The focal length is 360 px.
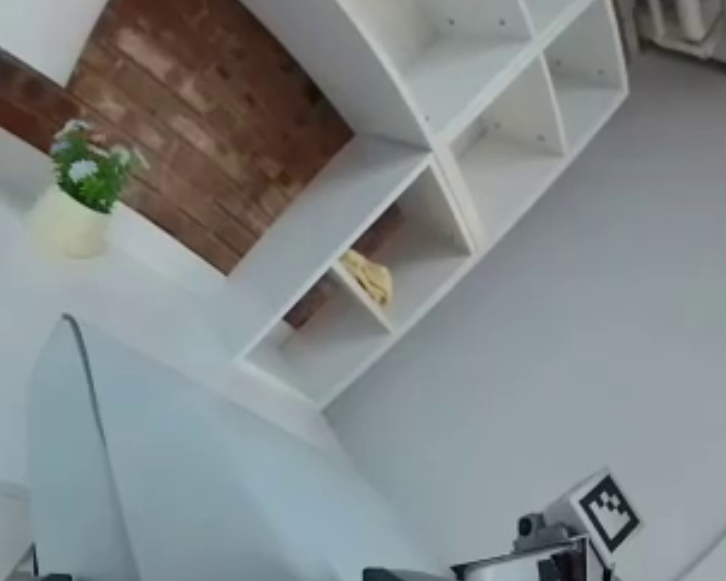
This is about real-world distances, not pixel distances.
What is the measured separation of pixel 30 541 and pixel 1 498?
63 millimetres

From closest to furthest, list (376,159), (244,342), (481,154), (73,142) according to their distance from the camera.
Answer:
1. (73,142)
2. (244,342)
3. (376,159)
4. (481,154)

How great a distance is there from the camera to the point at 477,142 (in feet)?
3.379

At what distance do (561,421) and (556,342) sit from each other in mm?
214

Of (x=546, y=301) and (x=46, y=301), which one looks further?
(x=546, y=301)

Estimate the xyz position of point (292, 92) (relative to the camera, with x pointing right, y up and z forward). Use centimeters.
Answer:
(-12.5, 43.3, 78.4)

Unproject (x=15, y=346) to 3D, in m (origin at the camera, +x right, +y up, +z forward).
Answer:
(-0.285, -0.029, 0.212)

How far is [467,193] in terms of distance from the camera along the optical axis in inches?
29.91

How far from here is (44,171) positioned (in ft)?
1.592

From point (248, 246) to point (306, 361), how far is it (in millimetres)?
321

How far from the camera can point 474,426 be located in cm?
96.4

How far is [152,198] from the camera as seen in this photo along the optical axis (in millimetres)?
696

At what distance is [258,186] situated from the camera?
2.726 feet

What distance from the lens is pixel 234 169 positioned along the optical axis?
782 millimetres

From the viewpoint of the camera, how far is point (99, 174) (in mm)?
417

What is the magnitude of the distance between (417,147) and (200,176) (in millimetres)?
430

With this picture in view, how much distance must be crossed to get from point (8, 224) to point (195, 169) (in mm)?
426

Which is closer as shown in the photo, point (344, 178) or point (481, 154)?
point (344, 178)

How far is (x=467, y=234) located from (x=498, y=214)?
130 millimetres

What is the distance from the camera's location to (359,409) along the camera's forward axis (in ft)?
3.754

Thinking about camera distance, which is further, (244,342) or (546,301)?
(546,301)

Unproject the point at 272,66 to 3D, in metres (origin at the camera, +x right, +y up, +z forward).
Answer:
(-0.152, 0.475, 0.736)

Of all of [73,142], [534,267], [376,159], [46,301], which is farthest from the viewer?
[534,267]
